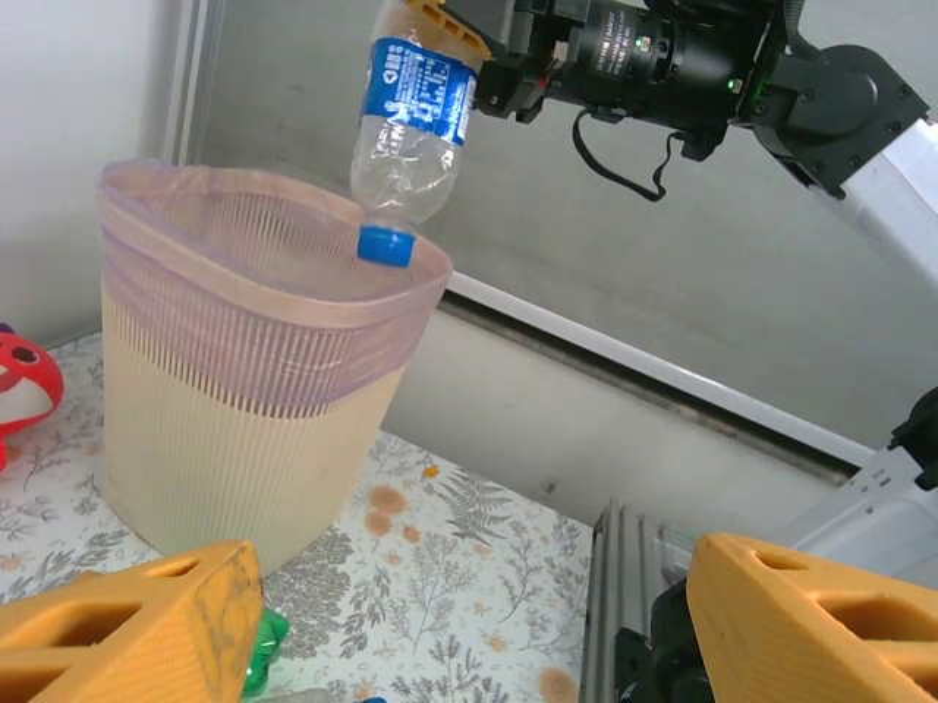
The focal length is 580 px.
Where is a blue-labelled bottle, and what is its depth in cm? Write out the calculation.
Location: (421, 69)
Edges: (361, 126), (460, 146)
Size in the image = sqrt((460 - 361)**2 + (146 - 126)**2) = 101 px
True size ~ 5.3 cm
Distance = focal length * true size / size in the image = 580 * 5.3 / 101 = 30.4 cm
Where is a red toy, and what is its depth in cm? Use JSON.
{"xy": [31, 374], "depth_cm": 53.4}
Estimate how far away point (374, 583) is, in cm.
56.4
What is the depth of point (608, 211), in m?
0.729
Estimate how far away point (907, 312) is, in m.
0.683
